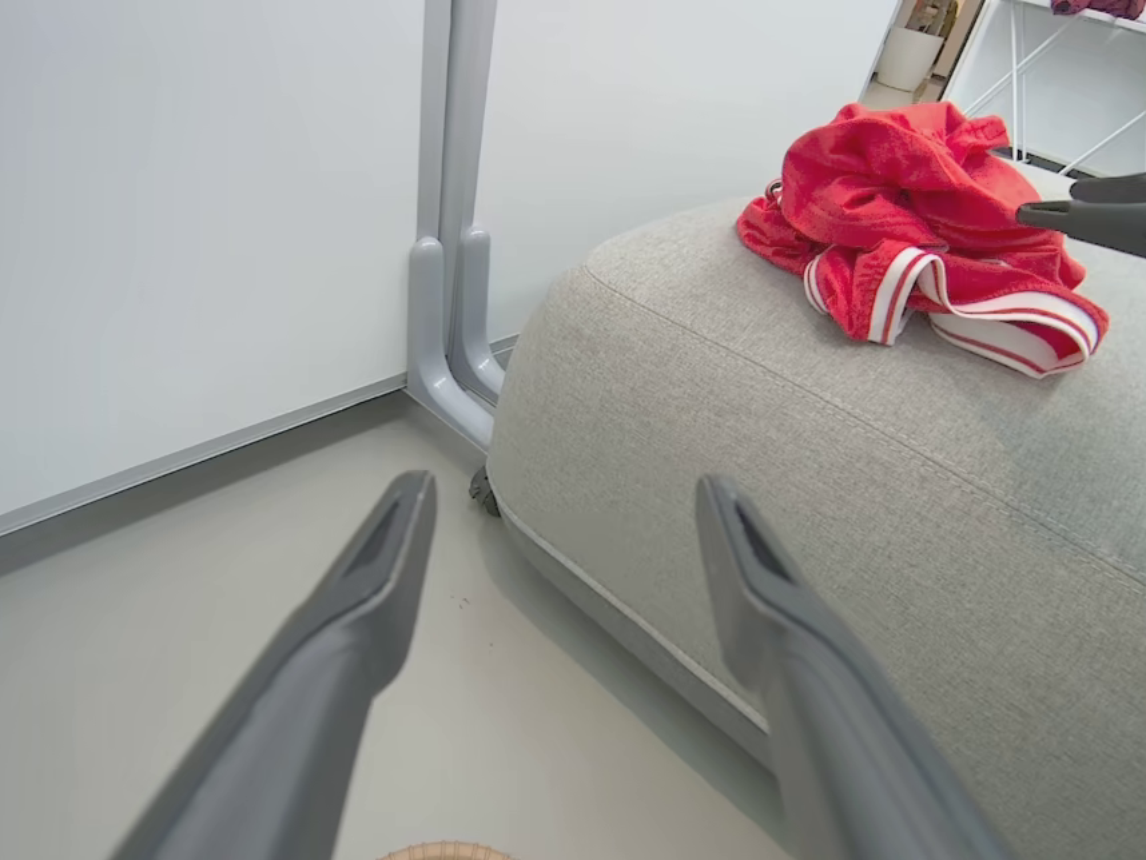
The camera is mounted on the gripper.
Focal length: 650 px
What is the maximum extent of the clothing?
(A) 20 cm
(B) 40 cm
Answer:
A
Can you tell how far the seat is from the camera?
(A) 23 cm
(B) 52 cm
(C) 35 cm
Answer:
C
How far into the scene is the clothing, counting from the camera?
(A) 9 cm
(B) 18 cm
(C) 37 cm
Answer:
C
